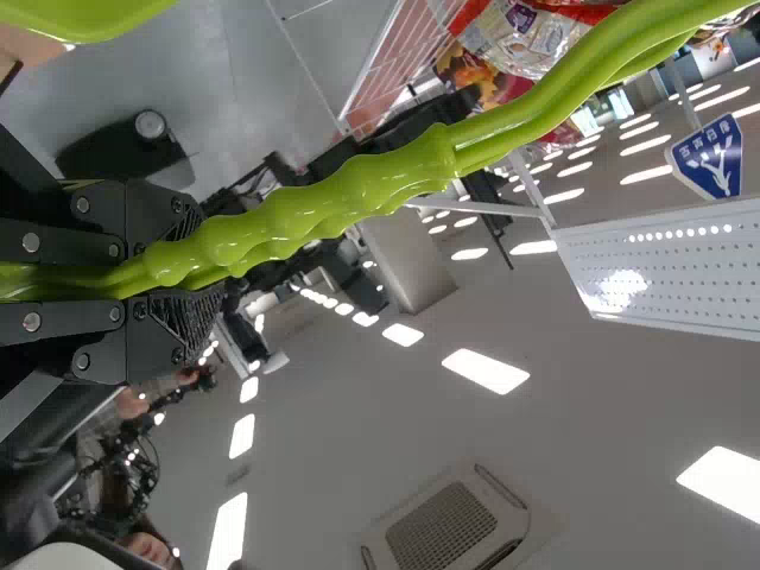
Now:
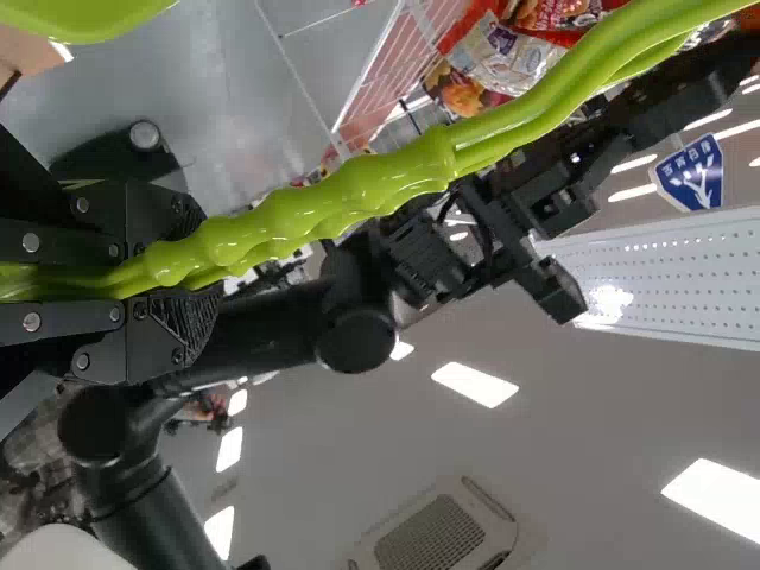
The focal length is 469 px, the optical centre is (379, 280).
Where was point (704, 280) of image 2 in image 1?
[735, 272]
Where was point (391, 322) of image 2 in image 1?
moved
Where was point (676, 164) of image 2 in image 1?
[693, 145]
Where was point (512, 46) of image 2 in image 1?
[531, 24]
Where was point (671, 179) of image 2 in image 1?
[688, 161]
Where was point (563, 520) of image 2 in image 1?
[576, 508]
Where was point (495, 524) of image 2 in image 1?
[507, 511]
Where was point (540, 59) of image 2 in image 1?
[562, 38]
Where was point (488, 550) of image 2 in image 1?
[500, 537]
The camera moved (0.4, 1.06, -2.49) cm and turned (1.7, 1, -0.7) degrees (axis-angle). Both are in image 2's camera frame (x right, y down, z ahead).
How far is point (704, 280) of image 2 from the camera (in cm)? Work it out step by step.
Same point in image 1: (735, 272)
Lens distortion: small
Corrected for the turn = (735, 272) rotated by (-1.7, -1, 0.7) degrees = (722, 290)
Disparity in x = 722 - 704 = 18 px
Pixels from centre = 722 - 379 = 343 px
Depth = (focal length * move right - pixels from centre * move ahead) / disparity = (469 * 0.4 - 343 * (-2.49)) / 18 = (187.6 - (-854.07)) / 18 = 1041.67 / 18 = 57.9 cm
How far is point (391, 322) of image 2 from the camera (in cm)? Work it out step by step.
Same point in image 1: it moved, so can't triangulate
Depth by eye: about 40.2 cm
